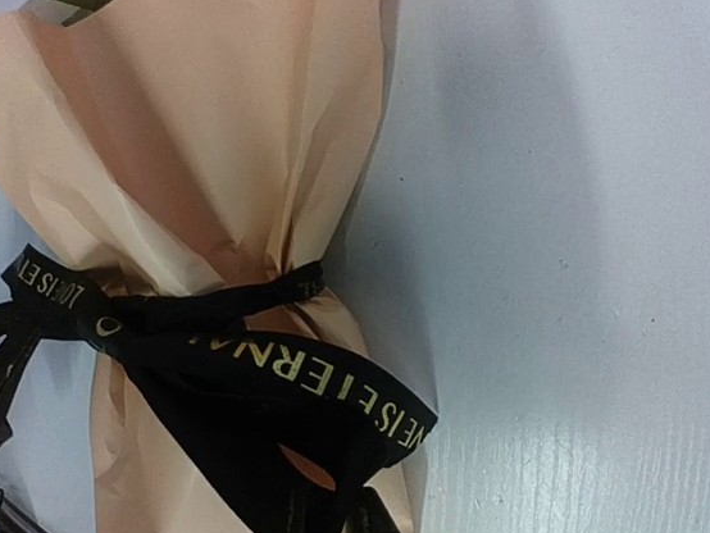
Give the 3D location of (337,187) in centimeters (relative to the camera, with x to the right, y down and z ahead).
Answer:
(-0.6, -3.0, 16.4)

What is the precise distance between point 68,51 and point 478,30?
0.520ft

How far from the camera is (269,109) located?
0.531 feet

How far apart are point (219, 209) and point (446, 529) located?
0.518ft

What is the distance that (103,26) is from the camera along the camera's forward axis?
14.5 centimetres

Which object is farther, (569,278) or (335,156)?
(335,156)

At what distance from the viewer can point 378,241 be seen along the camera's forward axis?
167 mm

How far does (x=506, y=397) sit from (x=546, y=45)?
129 millimetres

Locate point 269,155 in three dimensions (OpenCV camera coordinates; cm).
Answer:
(-3.2, -4.3, 16.4)

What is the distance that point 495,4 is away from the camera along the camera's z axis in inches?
5.71

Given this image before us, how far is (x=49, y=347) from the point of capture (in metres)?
0.275

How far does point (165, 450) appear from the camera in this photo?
0.147 m

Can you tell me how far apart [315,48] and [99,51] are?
8.8 cm

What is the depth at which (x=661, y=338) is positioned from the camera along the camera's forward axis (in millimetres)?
126

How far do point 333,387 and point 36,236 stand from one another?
0.290 meters

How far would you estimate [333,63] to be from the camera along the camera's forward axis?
153mm

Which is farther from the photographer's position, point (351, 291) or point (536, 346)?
point (351, 291)

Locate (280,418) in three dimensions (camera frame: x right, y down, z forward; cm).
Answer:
(-2.1, 4.4, 12.1)

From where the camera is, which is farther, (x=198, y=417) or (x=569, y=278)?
(x=569, y=278)

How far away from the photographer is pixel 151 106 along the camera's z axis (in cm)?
15.2

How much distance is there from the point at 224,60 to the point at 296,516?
15.9cm
